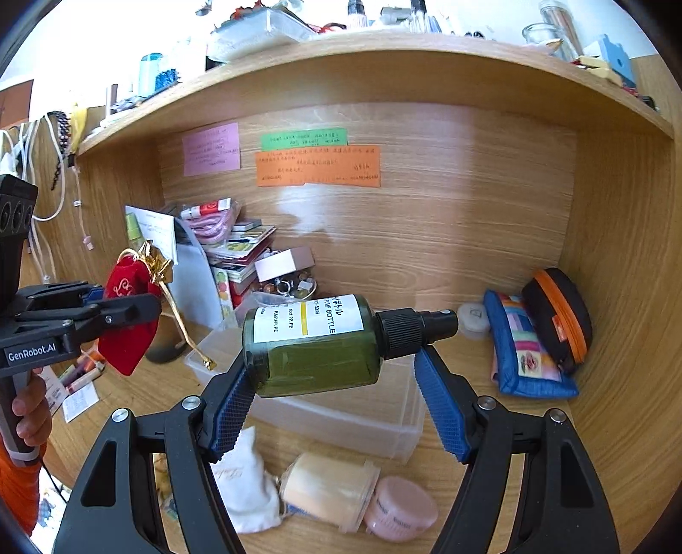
lens-to-blue pouch seen at column 525, row 350 distance: 257 millimeters.
the white cloth bag seen at column 242, row 483 depth from viewpoint: 161 millimeters.
spatial distance the green pump bottle seen at column 315, row 346 to point column 298, row 411: 158 millimeters.
